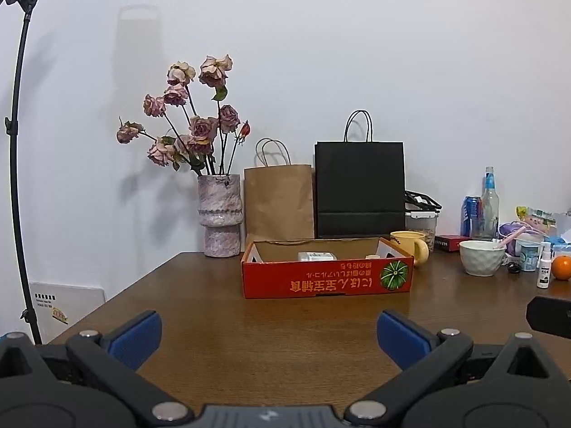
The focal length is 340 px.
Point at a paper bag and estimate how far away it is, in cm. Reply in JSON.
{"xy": [278, 194], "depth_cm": 99.2}
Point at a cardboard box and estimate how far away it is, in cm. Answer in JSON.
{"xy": [273, 271], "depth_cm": 61.2}
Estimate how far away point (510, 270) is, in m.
0.67
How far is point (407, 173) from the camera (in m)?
1.01
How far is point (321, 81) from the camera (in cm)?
99.1
